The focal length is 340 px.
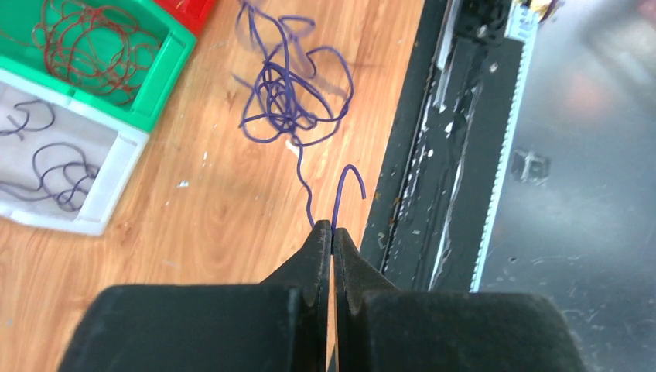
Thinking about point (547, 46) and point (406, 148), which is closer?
point (406, 148)

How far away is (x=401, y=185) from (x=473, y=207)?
0.328 feet

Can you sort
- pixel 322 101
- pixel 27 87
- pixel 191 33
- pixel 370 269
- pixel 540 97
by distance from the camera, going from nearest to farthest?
pixel 370 269 → pixel 27 87 → pixel 191 33 → pixel 322 101 → pixel 540 97

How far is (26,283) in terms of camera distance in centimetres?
36.4

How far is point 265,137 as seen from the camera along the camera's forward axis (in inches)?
16.13

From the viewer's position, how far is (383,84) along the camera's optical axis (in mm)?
435

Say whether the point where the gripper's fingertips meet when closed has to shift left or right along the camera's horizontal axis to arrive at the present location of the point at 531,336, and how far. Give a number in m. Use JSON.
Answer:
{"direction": "right", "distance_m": 0.020}

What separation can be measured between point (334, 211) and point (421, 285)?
0.146 meters

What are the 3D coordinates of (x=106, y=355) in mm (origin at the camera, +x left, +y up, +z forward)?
(21, -15, 30)

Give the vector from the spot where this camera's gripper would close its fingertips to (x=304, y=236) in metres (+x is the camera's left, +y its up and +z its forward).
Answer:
(0.035, -0.039, 0.261)

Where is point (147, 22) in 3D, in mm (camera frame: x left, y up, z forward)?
(201, 180, 357)

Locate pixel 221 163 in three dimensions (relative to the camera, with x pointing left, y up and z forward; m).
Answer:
(0.135, 0.032, 0.401)

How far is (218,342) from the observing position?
3.1cm

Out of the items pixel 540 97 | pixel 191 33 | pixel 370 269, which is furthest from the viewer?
pixel 540 97

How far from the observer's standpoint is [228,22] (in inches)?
16.16

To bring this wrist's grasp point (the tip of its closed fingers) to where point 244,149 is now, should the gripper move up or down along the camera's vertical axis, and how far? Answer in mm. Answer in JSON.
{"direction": "up", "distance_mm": 66}

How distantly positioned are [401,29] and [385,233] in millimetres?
270

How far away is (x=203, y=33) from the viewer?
0.405 metres

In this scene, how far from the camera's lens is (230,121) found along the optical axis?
0.405 metres

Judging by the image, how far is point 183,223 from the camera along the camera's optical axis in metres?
0.391

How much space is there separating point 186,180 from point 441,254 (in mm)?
330

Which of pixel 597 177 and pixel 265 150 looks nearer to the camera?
pixel 265 150

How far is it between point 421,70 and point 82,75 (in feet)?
1.349

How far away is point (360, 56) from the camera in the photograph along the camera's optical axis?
433 millimetres

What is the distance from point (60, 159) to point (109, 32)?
6.14 inches

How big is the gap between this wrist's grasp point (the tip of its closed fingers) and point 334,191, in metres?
0.270

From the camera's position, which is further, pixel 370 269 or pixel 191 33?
pixel 191 33
